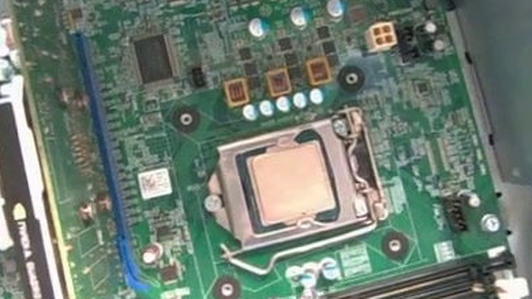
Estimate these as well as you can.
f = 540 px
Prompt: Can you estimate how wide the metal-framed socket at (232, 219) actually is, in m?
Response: 0.047

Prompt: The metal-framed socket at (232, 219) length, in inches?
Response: 2.9

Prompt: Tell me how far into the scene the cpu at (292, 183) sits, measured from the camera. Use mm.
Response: 231

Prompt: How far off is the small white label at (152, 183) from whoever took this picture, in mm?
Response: 235

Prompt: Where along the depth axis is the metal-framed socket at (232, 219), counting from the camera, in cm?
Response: 23.2

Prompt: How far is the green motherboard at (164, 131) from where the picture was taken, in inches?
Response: 9.3

